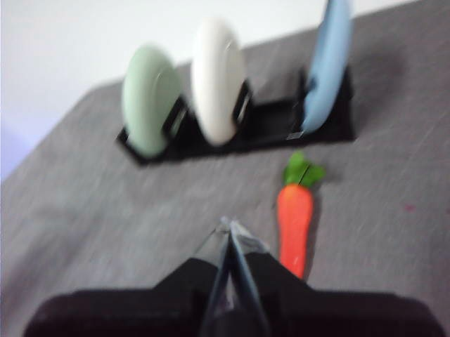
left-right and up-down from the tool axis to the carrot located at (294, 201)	Right 7.6 centimeters, then down 10.2 centimeters.
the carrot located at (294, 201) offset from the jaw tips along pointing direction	22.1 centimeters.
